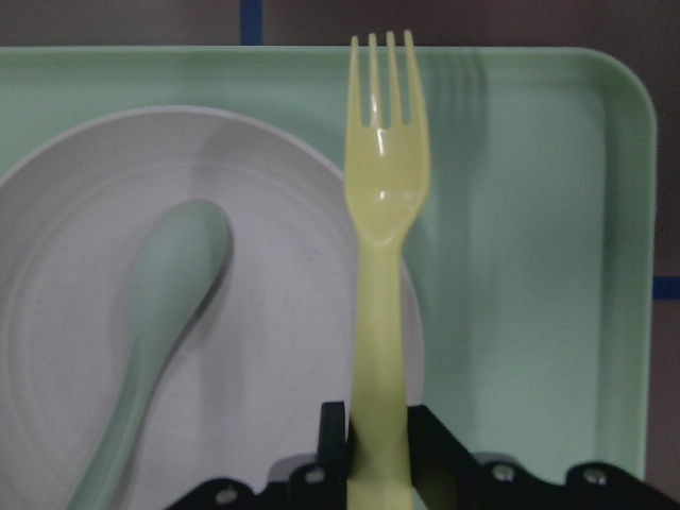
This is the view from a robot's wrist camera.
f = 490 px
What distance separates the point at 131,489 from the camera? 0.217 m.
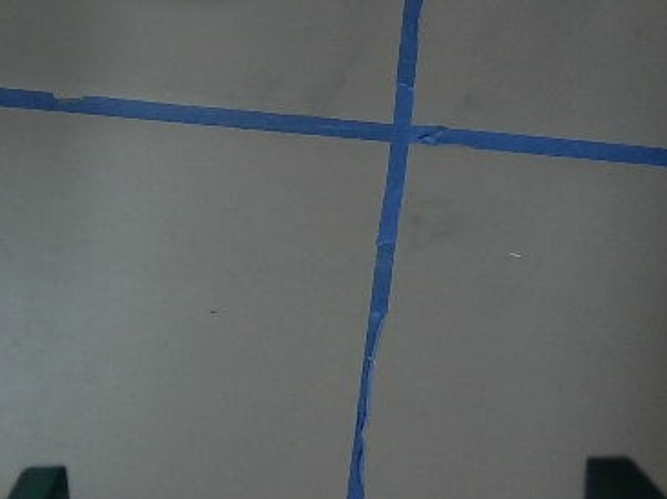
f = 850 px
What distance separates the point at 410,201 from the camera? 0.471 m.
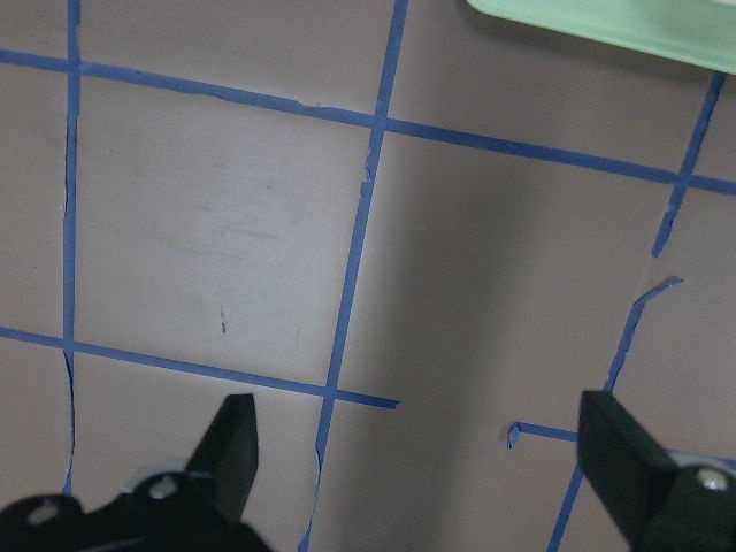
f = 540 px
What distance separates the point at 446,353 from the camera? 0.465 m.
